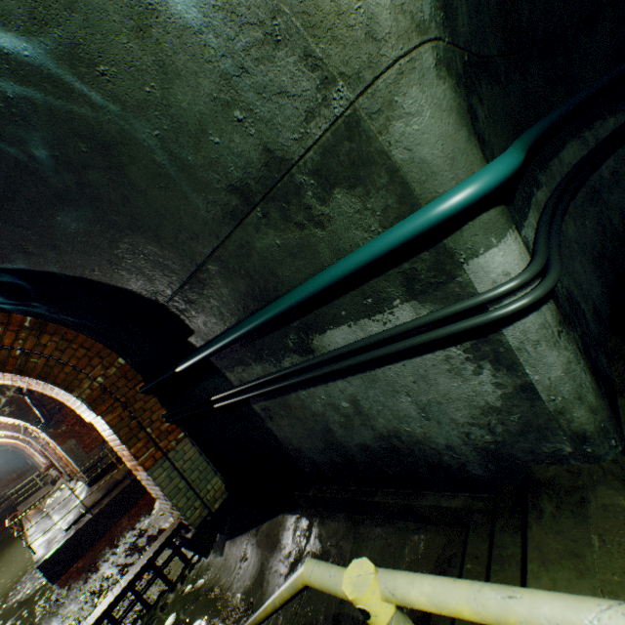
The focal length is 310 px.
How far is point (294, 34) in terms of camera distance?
1.27 metres

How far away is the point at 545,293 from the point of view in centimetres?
145

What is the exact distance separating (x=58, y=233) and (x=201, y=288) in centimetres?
120

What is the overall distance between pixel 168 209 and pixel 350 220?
1.29 m

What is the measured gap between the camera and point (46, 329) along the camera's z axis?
3963 millimetres

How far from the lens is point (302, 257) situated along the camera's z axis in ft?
6.58

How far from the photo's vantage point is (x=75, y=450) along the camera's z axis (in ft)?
37.0

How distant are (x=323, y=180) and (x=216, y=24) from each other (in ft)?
2.50

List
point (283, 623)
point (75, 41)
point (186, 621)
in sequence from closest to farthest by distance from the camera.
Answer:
point (75, 41)
point (283, 623)
point (186, 621)

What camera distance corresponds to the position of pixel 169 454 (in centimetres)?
442

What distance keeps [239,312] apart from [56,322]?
9.93 ft

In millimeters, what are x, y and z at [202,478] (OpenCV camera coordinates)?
(-1616, 2435, 4598)

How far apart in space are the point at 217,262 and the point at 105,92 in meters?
1.13

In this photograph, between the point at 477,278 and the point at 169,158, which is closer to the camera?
the point at 477,278

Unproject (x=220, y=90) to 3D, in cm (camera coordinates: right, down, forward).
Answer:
(-44, -106, 150)

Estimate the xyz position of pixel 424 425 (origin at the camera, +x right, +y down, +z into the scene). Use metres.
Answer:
(0.79, 0.80, 2.21)

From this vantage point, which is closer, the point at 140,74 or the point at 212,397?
the point at 140,74

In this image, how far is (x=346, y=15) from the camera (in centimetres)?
120

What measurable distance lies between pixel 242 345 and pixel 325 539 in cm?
215

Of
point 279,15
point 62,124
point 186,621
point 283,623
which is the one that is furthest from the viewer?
point 186,621

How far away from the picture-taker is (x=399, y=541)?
2.60 meters

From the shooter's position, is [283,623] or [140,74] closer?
[140,74]

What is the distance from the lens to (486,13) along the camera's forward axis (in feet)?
6.82
